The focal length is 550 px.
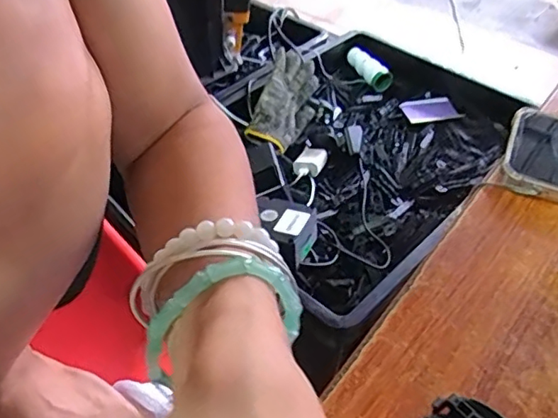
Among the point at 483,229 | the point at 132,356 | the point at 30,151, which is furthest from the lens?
the point at 132,356

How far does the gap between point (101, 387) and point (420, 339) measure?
0.912ft

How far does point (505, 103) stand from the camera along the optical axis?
3.015 ft

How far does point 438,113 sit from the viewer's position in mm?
987

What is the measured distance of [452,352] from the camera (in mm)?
254

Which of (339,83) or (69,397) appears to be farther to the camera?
(339,83)

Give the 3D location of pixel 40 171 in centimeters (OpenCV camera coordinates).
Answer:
(-7.9, -1.3, 18.4)

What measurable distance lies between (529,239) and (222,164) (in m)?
0.174

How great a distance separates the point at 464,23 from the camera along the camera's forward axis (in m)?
1.822

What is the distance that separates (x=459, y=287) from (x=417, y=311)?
0.099ft

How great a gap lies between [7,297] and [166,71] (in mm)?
125

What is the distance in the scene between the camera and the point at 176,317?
0.193 meters

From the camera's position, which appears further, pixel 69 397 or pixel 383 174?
pixel 383 174

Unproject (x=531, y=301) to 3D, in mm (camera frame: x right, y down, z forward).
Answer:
(128, 47, 278)

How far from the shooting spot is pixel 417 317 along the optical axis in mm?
266

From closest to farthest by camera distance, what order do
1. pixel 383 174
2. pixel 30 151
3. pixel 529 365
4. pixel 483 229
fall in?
1. pixel 30 151
2. pixel 529 365
3. pixel 483 229
4. pixel 383 174

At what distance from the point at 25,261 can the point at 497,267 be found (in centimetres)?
23.0

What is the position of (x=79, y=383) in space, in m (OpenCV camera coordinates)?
(-0.152, 0.134, 0.425)

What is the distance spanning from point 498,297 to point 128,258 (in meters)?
0.349

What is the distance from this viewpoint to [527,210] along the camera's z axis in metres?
0.324

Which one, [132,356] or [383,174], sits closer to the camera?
[132,356]

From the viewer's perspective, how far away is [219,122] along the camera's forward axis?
30.0 cm

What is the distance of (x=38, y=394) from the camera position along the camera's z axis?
0.395 m
